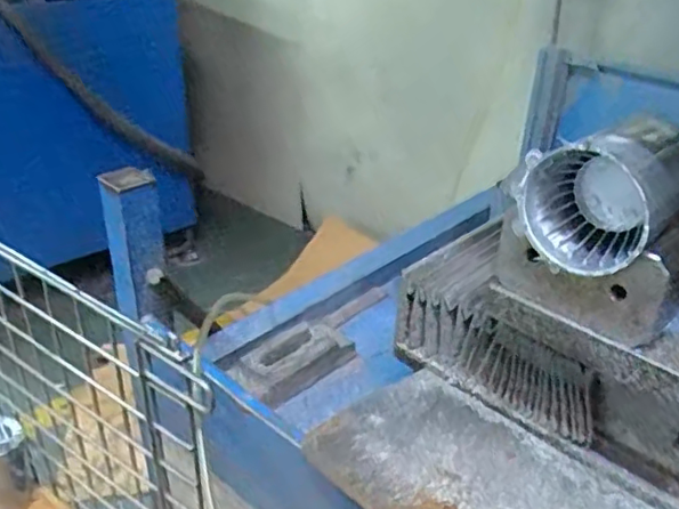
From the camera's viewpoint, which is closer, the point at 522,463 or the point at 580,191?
the point at 580,191

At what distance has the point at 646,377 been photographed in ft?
1.49

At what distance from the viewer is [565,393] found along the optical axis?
0.56 m

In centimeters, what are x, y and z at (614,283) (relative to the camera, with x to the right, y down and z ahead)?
(19.4, 2.1, 44.8)

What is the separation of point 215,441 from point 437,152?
1.68 m

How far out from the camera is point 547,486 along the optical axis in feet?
1.72

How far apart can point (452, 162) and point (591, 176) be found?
1744 mm

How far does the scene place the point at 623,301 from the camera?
0.45m

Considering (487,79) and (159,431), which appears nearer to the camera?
(159,431)

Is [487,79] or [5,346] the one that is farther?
[487,79]

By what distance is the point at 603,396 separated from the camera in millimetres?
555

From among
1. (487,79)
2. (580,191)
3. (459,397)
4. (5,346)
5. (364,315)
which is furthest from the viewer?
(487,79)

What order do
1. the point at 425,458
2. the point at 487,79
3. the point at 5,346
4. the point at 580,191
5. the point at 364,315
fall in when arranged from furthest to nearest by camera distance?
the point at 487,79, the point at 364,315, the point at 5,346, the point at 425,458, the point at 580,191

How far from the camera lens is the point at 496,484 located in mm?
517

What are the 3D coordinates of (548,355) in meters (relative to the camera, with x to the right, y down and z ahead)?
(0.180, 0.087, 0.553)

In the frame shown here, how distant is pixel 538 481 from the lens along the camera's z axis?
0.53m

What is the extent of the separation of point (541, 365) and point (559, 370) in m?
0.02

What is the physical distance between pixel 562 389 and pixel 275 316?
45.7 centimetres

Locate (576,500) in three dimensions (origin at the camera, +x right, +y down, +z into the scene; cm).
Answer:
(19.2, 19.9, 51.6)

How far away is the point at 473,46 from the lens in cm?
193.3

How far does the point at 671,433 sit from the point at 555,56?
32.22 inches

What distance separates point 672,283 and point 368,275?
588 mm

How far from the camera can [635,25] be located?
1401 mm
